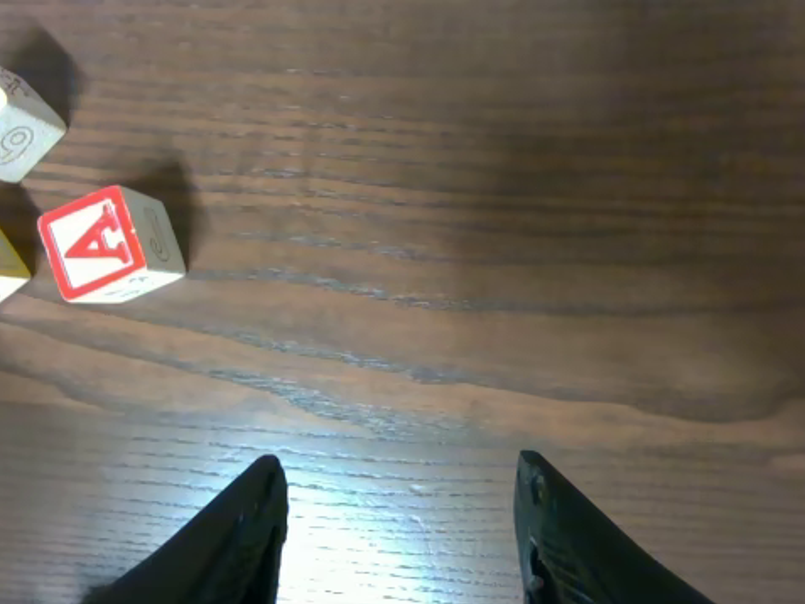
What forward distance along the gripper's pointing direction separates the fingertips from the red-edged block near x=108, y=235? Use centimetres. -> 9.2 centimetres
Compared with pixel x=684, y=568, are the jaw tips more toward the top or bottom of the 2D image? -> Top
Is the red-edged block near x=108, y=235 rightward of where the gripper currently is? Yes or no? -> No
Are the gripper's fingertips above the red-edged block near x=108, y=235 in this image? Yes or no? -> No
